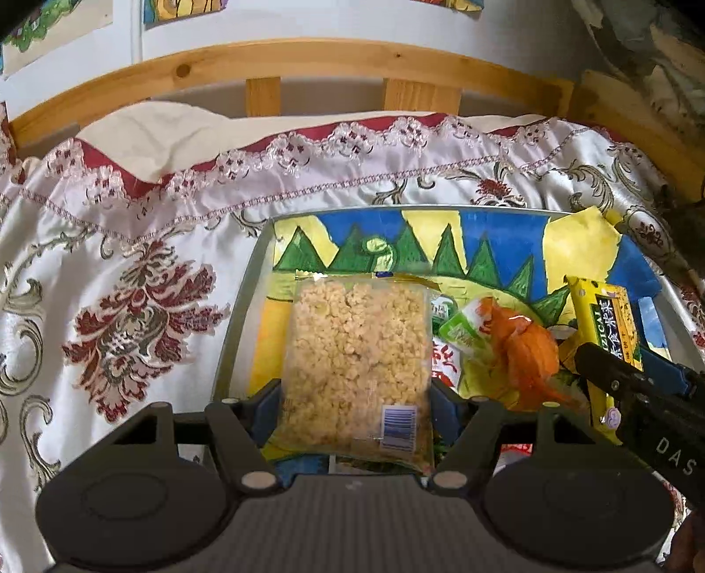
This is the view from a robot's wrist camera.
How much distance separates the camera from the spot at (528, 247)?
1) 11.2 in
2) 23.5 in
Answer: 1
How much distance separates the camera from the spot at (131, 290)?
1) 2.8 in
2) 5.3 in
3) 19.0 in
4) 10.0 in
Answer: 4
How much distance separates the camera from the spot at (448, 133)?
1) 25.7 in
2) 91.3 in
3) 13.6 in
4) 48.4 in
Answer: 3
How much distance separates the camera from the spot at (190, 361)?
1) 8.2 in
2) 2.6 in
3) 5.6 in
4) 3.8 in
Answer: 1
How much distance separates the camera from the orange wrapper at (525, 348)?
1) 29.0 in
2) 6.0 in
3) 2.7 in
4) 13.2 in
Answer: 2
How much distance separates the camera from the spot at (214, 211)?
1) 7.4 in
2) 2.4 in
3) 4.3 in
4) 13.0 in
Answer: 4
